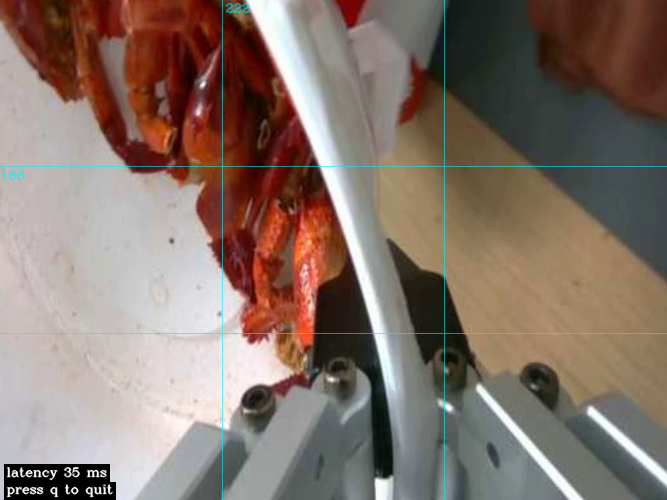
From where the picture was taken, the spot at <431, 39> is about 473 mm away.
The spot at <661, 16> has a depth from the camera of 284 mm.
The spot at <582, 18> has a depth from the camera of 328 mm.
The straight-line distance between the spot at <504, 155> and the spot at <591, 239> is 108 mm.
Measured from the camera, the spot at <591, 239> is 395 mm away.
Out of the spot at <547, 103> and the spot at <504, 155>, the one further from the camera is the spot at <504, 155>.
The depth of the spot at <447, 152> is 527 mm.
